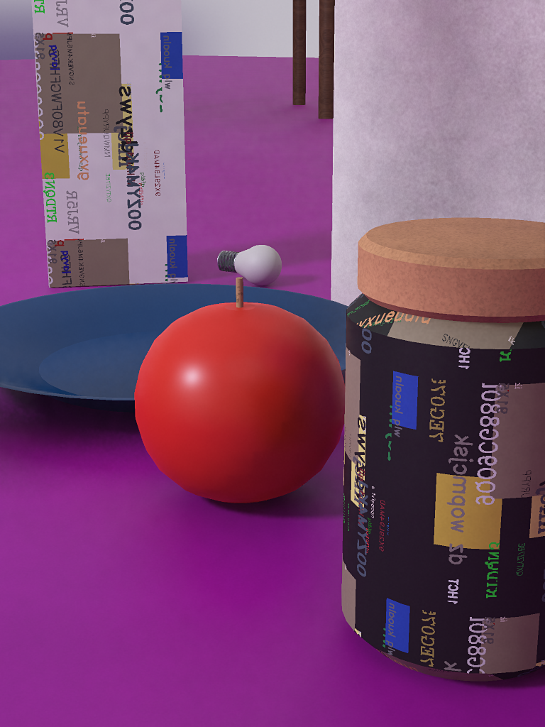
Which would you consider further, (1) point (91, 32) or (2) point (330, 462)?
(1) point (91, 32)

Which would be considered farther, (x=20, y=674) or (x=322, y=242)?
(x=322, y=242)

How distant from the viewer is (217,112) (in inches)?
86.78

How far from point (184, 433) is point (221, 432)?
0.044 feet

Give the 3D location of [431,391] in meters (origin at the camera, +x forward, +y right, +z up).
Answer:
(0.265, 0.037, -0.007)

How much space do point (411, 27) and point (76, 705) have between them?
1.373 ft

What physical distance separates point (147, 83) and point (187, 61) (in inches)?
193.02

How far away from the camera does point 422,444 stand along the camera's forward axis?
27.0 centimetres

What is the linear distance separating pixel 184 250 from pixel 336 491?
0.357m

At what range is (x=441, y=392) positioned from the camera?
26.4cm

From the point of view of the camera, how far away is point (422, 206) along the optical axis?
1.971 feet

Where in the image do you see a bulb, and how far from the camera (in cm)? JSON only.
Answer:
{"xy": [252, 264], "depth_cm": 71.8}

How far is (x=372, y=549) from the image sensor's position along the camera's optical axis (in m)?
0.288

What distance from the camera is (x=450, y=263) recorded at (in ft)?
0.848

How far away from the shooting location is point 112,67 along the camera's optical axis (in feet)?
2.278

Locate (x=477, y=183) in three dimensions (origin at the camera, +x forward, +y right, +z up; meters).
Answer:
(0.563, 0.102, 0.090)

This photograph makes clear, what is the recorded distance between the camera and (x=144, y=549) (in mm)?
363

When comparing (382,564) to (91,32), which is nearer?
(382,564)
